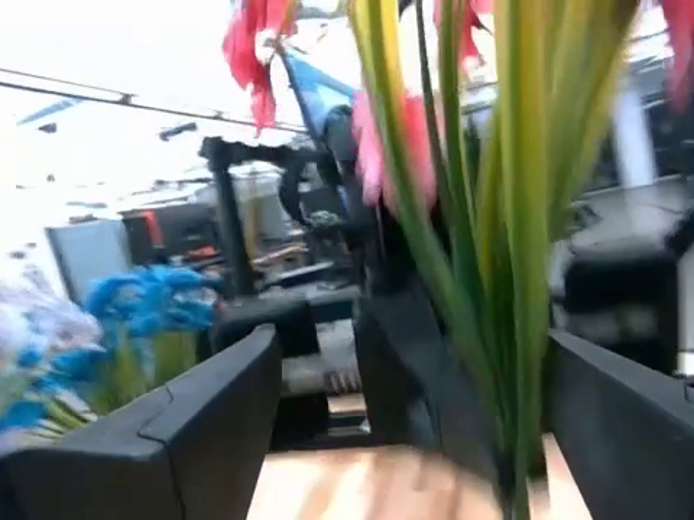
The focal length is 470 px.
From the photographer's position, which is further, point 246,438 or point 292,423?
point 292,423

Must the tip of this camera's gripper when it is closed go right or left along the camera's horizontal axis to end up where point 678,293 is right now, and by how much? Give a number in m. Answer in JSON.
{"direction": "right", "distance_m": 0.116}

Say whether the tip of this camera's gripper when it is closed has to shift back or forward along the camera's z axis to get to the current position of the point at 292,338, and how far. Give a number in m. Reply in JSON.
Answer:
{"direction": "forward", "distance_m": 0.078}

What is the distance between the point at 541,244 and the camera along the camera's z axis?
0.318 ft

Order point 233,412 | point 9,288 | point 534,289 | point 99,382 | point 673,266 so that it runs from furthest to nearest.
point 99,382 → point 9,288 → point 673,266 → point 534,289 → point 233,412

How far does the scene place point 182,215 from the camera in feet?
14.310

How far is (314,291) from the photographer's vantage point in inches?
42.90

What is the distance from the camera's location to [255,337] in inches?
3.94

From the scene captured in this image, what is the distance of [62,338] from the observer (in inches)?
10.16

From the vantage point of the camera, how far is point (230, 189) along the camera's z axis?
108.3cm

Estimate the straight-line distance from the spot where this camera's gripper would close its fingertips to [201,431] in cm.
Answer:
5.5

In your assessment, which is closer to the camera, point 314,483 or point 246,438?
point 246,438

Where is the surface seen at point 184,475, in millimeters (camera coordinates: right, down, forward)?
(-22, 29, 62)

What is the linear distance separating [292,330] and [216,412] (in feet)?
0.378

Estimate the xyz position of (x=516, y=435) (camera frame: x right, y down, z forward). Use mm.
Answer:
(41, 43, 111)

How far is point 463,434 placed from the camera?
0.127 meters

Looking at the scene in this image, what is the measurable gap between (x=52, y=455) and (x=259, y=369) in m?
0.050

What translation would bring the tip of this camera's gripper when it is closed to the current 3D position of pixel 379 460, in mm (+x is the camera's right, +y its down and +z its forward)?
(26, 229, 468)

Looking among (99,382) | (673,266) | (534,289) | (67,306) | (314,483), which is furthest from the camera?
(314,483)

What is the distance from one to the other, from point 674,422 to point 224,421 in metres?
0.066

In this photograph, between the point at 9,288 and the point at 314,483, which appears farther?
the point at 314,483

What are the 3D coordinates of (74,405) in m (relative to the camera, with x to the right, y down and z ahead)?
(-0.238, 0.127, 0.416)

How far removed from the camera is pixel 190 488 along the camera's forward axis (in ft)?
0.210

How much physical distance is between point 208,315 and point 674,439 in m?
0.433

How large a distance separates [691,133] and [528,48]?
1.565 feet

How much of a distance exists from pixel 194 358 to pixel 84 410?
0.101m

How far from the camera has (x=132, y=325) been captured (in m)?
0.417
